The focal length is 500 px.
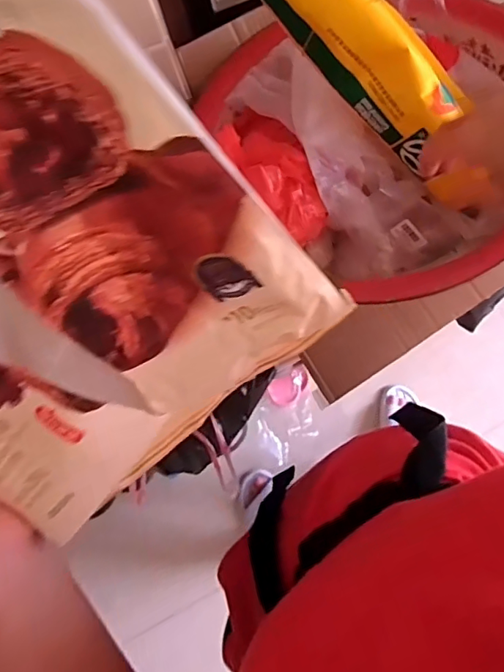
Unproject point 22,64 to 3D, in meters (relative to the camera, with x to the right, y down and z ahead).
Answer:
(-0.085, -0.101, 0.176)

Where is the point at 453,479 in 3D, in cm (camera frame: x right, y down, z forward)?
(15.5, 10.1, 40.4)

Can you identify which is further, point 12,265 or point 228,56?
point 228,56

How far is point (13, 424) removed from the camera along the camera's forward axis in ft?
0.957

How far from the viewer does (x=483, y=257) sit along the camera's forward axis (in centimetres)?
36.1

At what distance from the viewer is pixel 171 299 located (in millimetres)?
258

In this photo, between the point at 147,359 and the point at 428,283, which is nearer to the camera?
the point at 147,359

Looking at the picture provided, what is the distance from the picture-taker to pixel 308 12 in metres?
0.366

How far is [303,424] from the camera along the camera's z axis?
3.760 feet

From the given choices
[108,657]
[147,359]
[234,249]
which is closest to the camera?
[234,249]

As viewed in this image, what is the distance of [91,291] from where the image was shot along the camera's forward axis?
0.827ft

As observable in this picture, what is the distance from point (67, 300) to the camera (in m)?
0.252

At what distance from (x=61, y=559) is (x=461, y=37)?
55.1 cm

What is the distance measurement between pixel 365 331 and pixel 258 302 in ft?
0.920

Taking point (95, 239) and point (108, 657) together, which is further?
point (108, 657)

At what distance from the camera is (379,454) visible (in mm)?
475

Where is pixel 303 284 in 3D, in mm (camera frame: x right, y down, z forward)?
(26, -27, 241)

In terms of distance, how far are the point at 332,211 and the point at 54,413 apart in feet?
0.886

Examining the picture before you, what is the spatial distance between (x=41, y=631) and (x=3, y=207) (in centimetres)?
23.7

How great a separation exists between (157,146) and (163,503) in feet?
3.511

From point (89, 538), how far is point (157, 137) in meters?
1.025

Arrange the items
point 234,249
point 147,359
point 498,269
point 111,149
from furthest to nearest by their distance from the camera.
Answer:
point 498,269
point 147,359
point 234,249
point 111,149

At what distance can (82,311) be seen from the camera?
10.20 inches
